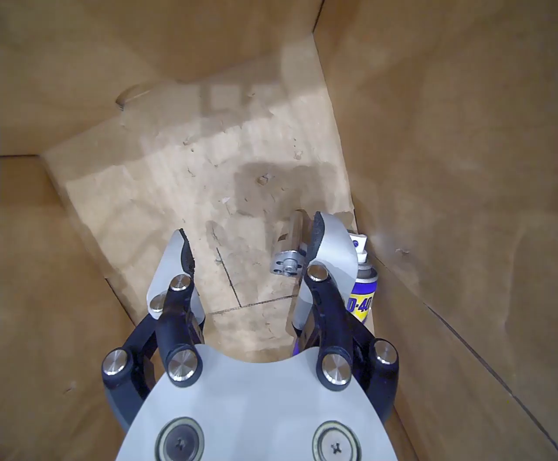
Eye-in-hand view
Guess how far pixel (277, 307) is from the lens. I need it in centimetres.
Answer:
About 18.7 cm.
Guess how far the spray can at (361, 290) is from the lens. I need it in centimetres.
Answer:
About 13.9 cm.
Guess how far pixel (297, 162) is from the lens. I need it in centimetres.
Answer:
About 14.6 cm.
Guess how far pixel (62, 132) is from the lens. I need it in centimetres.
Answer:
About 13.8 cm.
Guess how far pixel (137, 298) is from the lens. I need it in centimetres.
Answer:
About 19.2 cm.
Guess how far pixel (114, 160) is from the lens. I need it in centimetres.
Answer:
About 15.2 cm.
